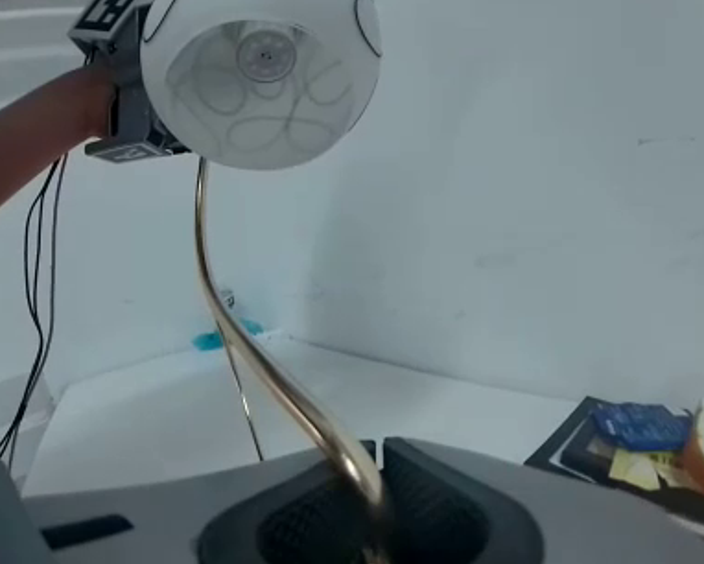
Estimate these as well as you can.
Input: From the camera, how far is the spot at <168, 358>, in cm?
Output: about 68.7 centimeters
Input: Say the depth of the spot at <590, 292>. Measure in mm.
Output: about 263 millimeters
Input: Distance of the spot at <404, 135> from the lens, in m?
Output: about 0.422 meters
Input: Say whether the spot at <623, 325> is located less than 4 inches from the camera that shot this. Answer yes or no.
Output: no
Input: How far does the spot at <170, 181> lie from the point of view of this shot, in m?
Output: about 0.751 meters
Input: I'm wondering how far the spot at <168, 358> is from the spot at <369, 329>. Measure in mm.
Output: about 578 millimeters
